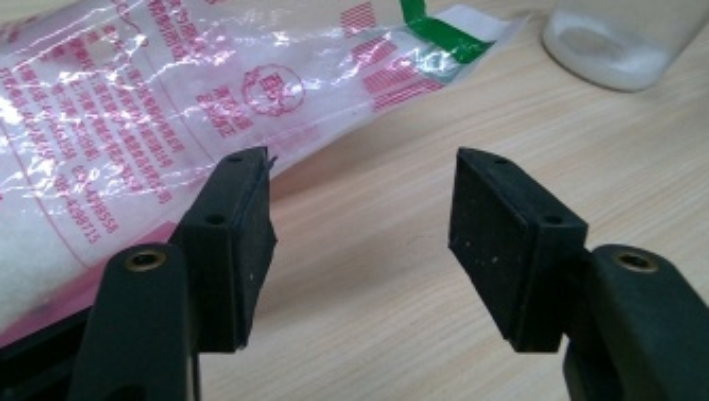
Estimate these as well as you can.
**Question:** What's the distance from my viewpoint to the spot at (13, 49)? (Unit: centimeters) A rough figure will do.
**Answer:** 12 cm

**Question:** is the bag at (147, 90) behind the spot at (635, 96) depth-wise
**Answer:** No

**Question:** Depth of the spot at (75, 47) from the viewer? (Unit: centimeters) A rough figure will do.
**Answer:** 13 cm

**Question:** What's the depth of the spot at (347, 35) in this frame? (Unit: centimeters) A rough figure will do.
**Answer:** 16 cm

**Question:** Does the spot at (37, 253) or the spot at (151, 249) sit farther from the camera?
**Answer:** The spot at (37, 253)

